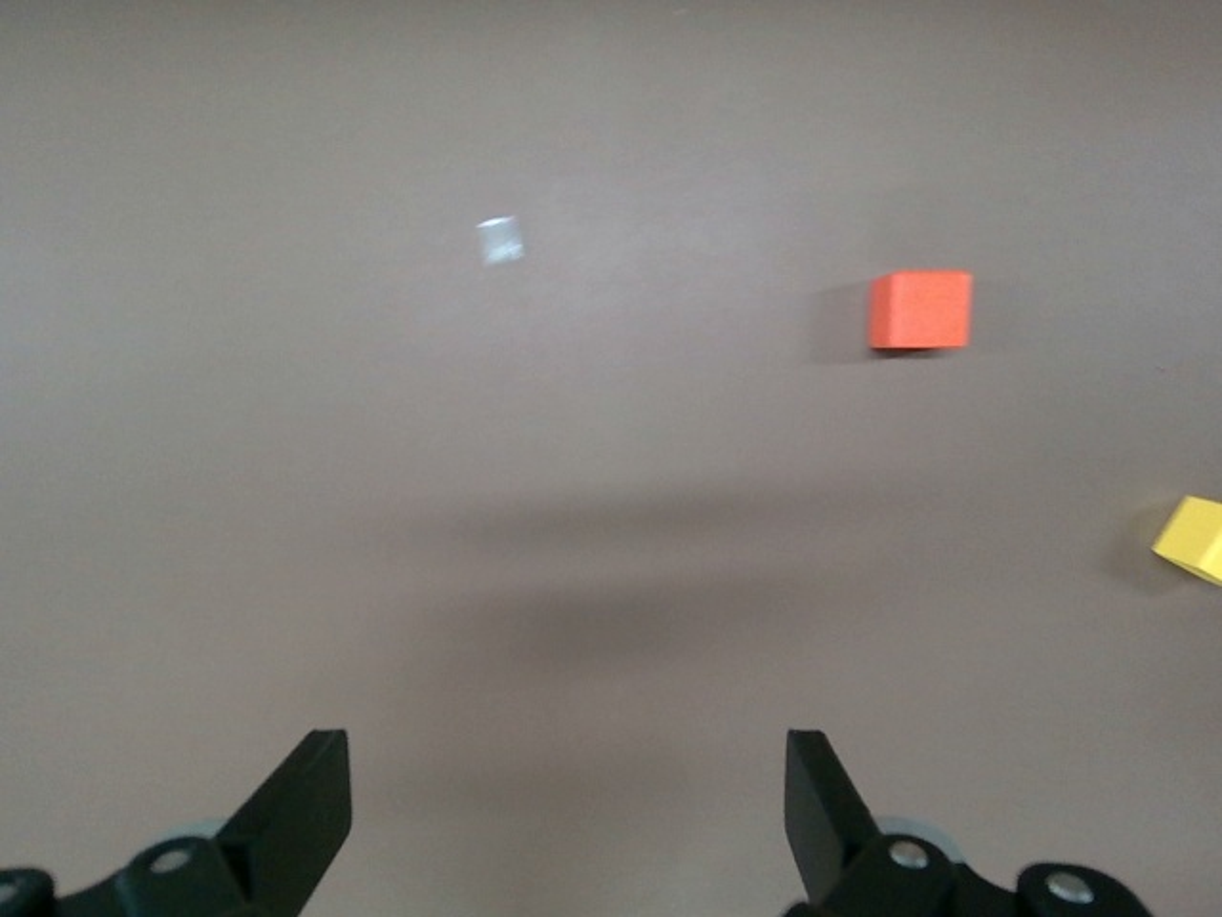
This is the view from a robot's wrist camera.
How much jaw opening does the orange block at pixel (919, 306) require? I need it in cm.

6.3

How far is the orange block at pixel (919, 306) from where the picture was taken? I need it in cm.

48.4

